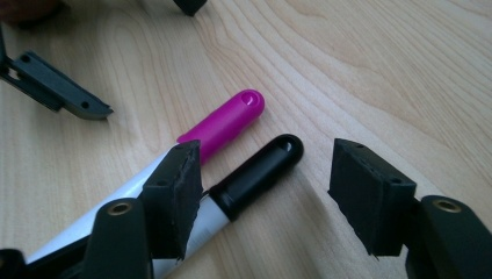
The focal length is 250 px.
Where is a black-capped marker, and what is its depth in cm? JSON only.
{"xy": [230, 197], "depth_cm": 10.5}
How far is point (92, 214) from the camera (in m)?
0.091
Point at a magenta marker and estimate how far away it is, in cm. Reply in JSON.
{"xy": [217, 130], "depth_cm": 11.5}
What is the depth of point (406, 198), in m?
0.065
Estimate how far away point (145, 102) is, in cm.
14.2
